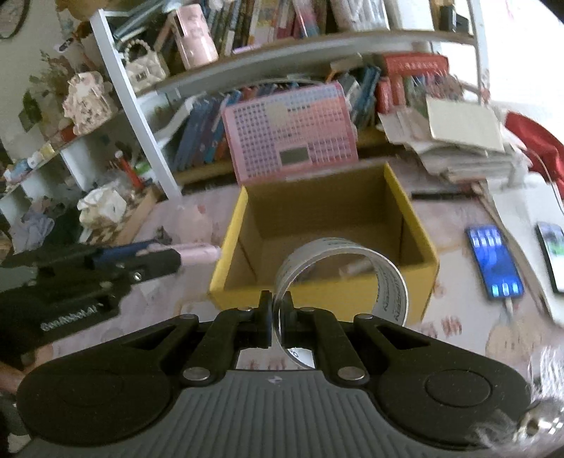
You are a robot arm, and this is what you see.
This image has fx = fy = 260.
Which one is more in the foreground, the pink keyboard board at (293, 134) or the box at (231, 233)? The nearer one is the box.
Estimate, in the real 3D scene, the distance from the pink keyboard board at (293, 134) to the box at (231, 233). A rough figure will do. My estimate is 38 centimeters.
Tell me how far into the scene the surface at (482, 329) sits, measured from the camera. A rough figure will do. The surface at (482, 329) sits about 24 centimeters away.
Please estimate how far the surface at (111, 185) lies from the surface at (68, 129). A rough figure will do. Roughly 28 centimeters in a straight line.
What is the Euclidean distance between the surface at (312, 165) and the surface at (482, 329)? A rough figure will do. It comes to 51 centimeters.
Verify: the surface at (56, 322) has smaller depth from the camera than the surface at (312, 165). yep
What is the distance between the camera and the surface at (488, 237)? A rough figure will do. About 33 centimeters from the camera.
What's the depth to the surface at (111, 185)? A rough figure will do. I'd say 69 centimeters.
